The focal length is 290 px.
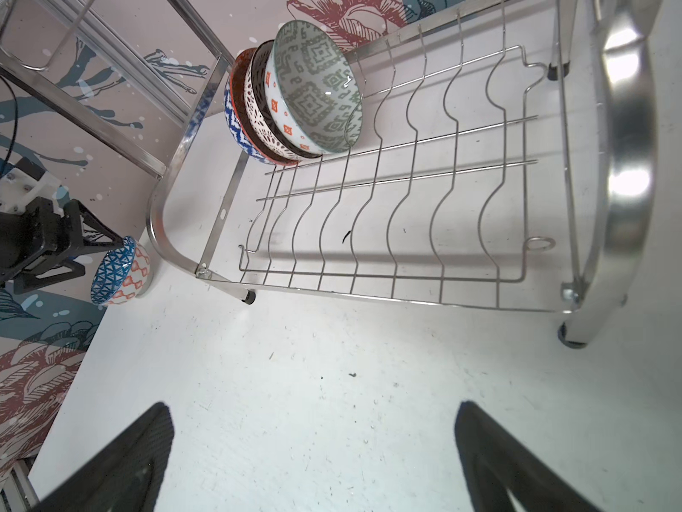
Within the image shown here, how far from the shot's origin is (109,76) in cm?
55.6

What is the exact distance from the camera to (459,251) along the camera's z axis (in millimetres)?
262

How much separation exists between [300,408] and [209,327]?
0.577 feet

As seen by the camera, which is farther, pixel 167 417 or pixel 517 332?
pixel 517 332

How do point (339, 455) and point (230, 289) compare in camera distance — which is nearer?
point (339, 455)

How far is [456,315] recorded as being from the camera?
0.245m

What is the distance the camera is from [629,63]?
0.345ft

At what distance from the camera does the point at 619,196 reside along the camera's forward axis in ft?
0.341

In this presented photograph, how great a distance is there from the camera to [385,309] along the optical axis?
27.3 centimetres

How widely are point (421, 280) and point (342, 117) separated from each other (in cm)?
19.1

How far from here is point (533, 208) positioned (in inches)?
9.78

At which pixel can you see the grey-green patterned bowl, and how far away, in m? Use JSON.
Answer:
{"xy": [316, 88], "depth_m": 0.323}

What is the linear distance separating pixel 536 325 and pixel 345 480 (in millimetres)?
184

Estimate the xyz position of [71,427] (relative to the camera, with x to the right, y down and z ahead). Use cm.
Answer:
(-43.8, 26.0, 43.0)

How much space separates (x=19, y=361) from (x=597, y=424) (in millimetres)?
780

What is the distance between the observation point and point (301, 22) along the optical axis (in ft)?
0.864

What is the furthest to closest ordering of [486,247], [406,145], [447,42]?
[447,42] → [406,145] → [486,247]

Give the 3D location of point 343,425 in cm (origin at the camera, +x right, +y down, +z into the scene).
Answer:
(0.1, 13.7, 25.1)
